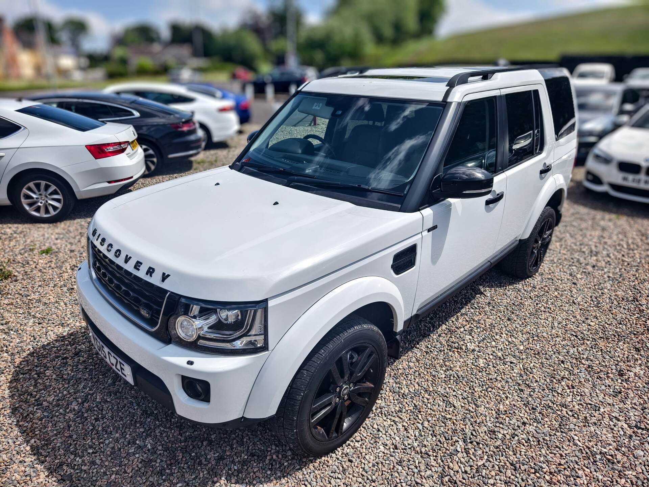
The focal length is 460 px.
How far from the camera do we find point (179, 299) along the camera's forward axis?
2234 mm

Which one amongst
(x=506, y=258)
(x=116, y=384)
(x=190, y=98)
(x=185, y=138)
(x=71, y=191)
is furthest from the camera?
(x=190, y=98)

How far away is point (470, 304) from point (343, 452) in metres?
2.24

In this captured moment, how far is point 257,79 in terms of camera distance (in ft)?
82.5

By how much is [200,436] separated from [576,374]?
2867mm

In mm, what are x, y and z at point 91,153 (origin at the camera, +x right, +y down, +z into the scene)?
(-2823, -1091, 5547)

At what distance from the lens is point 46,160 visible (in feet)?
18.3

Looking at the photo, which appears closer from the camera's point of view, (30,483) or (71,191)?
(30,483)

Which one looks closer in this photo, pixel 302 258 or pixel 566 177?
pixel 302 258

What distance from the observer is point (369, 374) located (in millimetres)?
2900

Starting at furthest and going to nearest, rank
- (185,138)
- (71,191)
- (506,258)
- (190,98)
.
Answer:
(190,98) → (185,138) → (71,191) → (506,258)

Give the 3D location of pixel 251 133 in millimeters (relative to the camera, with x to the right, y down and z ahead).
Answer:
(-641, -969, 4047)

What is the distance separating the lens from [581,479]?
2.72 meters

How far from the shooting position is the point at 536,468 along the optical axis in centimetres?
279

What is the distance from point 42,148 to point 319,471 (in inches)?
202

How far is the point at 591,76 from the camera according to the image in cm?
2227

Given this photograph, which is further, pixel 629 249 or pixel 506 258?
pixel 629 249

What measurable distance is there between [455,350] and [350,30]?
198 ft

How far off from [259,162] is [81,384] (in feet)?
6.79

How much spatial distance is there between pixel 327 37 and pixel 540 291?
2258 inches

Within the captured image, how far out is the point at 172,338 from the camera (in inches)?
91.1

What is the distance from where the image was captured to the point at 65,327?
12.7 feet

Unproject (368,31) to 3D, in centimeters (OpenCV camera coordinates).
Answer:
(657, -3130, 6769)
